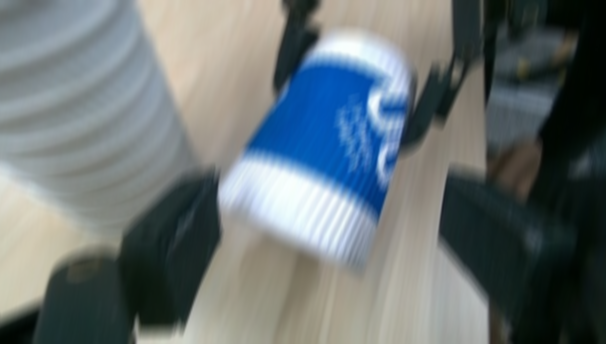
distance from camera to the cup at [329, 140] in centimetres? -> By my estimate, the cup at [329, 140] is 12.1 cm from the camera.
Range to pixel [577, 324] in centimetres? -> From the lens, pixel [577, 324] is about 6.1 cm away.
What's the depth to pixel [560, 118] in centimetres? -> The camera is separated from pixel [560, 118] by 40.3 cm.
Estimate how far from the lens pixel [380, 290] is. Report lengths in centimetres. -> Along the camera's viewing axis, pixel [380, 290] is 17.8 cm out.
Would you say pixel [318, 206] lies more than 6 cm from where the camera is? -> Yes.
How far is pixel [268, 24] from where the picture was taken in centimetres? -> Pixel [268, 24] is at a depth of 30.4 cm.
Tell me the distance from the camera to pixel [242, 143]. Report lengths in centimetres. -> Pixel [242, 143] sits 22.6 cm from the camera.
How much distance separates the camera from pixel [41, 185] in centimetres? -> Pixel [41, 185] sits 12.9 cm from the camera.
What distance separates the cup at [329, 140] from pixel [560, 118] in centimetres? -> Pixel [560, 118] lies at a distance from the cup at [329, 140] of about 42.4 cm.
